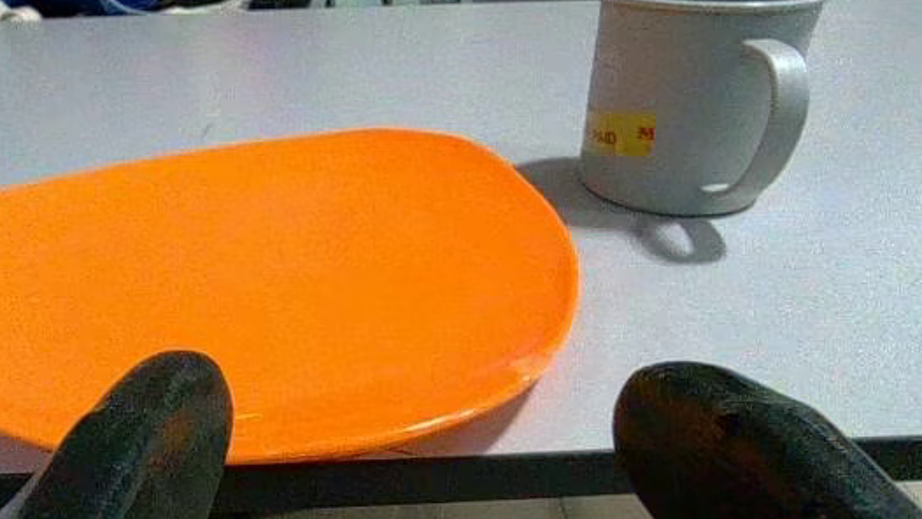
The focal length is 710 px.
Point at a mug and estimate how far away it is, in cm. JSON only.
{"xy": [693, 90], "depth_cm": 26.2}
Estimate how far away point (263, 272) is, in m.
0.25
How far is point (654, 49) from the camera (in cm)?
26.4
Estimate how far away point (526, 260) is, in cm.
23.4
